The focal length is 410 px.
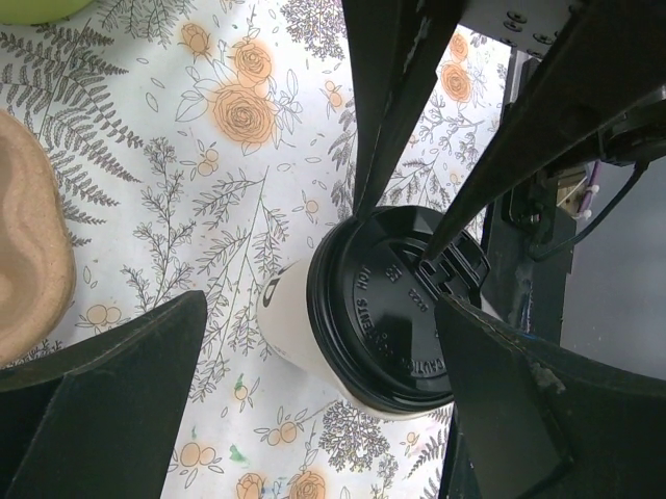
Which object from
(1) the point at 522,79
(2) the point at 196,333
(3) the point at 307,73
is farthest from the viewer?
(1) the point at 522,79

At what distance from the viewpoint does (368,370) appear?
0.490ft

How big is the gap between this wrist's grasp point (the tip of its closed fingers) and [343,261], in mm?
18

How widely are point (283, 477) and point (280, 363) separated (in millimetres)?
71

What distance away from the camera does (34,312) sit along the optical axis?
15.1 cm

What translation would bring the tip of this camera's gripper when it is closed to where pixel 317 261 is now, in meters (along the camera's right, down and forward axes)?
(-0.001, -0.015, 0.010)

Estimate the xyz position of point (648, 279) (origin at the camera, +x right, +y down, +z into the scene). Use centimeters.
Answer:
(42.1, 3.4, 52.4)

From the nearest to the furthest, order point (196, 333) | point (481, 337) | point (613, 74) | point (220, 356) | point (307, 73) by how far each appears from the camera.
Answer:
point (613, 74) < point (481, 337) < point (196, 333) < point (220, 356) < point (307, 73)

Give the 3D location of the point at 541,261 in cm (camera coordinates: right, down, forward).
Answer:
(21.8, 0.8, 40.8)

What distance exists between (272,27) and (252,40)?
2.1 centimetres

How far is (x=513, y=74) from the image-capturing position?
433 mm

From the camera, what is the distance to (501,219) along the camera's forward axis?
0.390m

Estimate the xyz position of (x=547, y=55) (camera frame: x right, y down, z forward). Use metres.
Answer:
(0.047, -0.042, 0.086)

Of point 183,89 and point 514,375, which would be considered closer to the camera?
point 514,375

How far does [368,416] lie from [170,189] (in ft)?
0.669

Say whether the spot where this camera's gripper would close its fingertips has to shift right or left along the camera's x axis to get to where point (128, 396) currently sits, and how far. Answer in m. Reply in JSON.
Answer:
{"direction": "left", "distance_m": 0.043}

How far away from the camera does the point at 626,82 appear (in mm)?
76

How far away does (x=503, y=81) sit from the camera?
421mm

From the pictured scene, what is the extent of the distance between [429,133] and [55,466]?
35.0cm

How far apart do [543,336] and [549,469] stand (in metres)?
0.369

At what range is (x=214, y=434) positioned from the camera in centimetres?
23.9

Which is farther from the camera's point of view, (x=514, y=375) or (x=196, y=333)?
(x=196, y=333)

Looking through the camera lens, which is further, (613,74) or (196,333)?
(196,333)

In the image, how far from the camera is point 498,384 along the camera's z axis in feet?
0.317

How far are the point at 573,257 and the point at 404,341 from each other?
1.244ft

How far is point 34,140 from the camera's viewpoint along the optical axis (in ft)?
0.515

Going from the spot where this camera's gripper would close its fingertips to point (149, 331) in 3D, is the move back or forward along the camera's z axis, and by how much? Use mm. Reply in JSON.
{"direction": "back", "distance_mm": 46}
